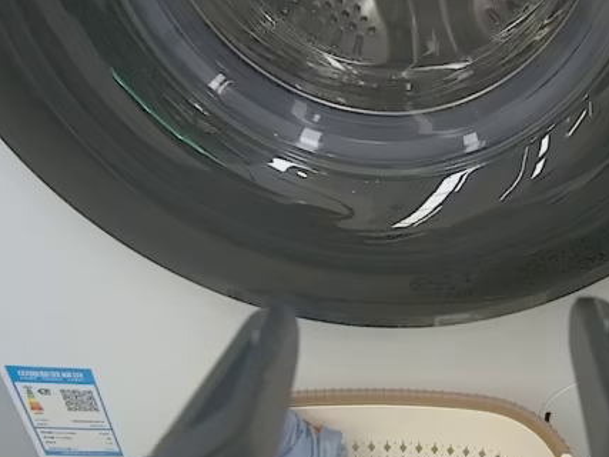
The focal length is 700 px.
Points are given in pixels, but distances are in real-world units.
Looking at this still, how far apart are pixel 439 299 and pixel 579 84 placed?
15.9cm

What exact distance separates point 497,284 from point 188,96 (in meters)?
0.219

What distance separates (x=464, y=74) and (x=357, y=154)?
86 mm

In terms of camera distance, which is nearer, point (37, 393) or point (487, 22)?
point (487, 22)

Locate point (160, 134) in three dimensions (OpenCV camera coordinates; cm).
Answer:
(-8.2, -5.5, 43.3)

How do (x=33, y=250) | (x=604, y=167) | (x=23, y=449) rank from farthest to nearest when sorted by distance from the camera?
(x=23, y=449) → (x=33, y=250) → (x=604, y=167)

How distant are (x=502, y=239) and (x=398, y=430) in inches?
7.52

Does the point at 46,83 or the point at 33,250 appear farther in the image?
the point at 33,250

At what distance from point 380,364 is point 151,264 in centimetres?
18.0

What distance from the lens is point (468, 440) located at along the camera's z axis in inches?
20.59

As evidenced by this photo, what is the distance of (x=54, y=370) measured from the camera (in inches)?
22.85

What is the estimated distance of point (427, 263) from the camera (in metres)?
0.435

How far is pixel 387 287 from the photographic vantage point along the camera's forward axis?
1.463 ft

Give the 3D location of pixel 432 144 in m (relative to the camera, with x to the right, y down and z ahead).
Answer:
(0.081, -0.054, 0.451)

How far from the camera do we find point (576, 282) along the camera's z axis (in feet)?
1.372

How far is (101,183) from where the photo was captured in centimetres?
44.1

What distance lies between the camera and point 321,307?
0.464 meters

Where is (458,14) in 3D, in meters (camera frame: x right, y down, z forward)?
(0.093, -0.133, 0.425)

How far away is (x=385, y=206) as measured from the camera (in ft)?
1.436

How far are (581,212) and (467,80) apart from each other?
113 millimetres

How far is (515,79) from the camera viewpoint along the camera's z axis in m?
0.425

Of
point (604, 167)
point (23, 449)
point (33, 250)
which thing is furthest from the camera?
point (23, 449)

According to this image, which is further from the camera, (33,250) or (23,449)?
(23,449)
